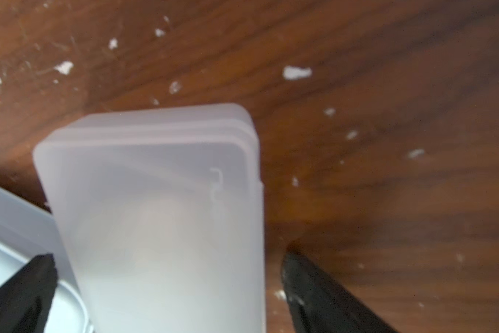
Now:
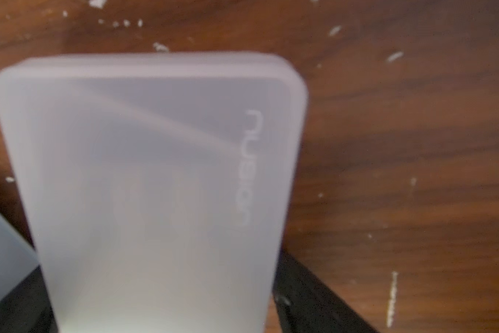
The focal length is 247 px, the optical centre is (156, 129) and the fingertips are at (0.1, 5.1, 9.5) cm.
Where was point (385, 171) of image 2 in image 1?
[426, 247]
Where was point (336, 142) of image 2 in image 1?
[369, 222]
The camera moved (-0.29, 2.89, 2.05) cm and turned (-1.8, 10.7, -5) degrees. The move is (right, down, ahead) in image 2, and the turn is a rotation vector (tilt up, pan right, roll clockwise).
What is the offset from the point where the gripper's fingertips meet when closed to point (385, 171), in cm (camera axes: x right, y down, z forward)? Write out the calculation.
Same point in image 1: (426, 247)
Lens distortion: small
Without the rotation = (426, 247) rotated by (1.8, -10.7, 5) degrees = (330, 238)
Parallax in y = 238 - 171 = 67 px
Pixels from centre = 238 - 129 = 109 px
Depth = (focal length · move down - pixels from centre · move ahead) / parallax = (247 · 2.89 - 109 · 2.05) / 67 = (713.83 - 223.45) / 67 = 490.38 / 67 = 7.3 cm
Right of the camera = (x - centre x) · depth / focal length = (385 - 156) · 7.3 / 247 = 6.8 cm
Down from the camera = (y - centre y) · depth / focal length = (171 - 129) · 7.3 / 247 = 1.2 cm
From the fingertips = (right, down, depth) - fingertips = (6.8, 1.2, 7.3) - (0.1, 5.1, 9.5) = (6.7, -3.9, -2.2) cm
Between the fingers? no
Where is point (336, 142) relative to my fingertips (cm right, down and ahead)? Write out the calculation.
Same point in image 1: (369, 222)
Lens distortion: small
Without the rotation = (369, 222) rotated by (1.8, -10.7, 5) degrees = (290, 216)
Parallax in y = 216 - 142 = 74 px
Pixels from centre = 216 - 129 = 87 px
Depth = (focal length · move down - pixels from centre · move ahead) / parallax = (247 · 2.89 - 87 · 2.05) / 74 = (713.83 - 178.35) / 74 = 535.48 / 74 = 7.2 cm
Right of the camera = (x - centre x) · depth / focal length = (336 - 156) · 7.2 / 247 = 5.2 cm
Down from the camera = (y - centre y) · depth / focal length = (142 - 129) · 7.2 / 247 = 0.4 cm
From the fingertips = (right, down, depth) - fingertips = (5.2, 0.4, 7.2) - (0.1, 5.1, 9.5) = (5.1, -4.7, -2.3) cm
Between the fingers? no
